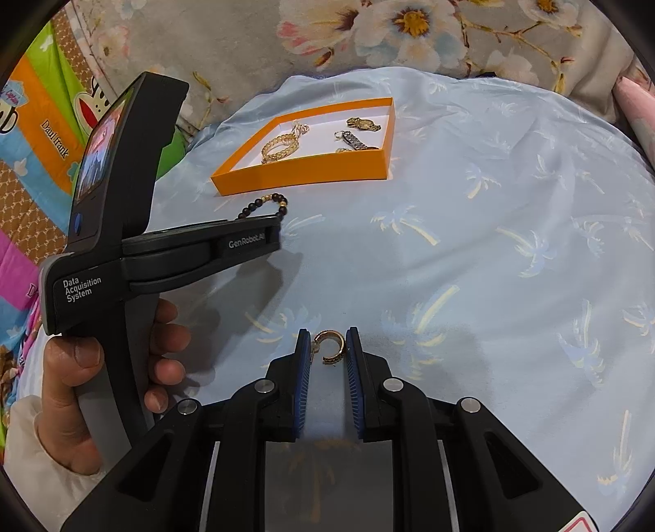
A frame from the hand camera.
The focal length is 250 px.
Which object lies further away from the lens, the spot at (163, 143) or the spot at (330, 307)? The spot at (330, 307).
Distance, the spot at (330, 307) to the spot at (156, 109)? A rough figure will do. 139 mm.
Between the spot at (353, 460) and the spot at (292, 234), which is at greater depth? The spot at (292, 234).
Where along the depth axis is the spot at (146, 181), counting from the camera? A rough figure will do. 76 mm.
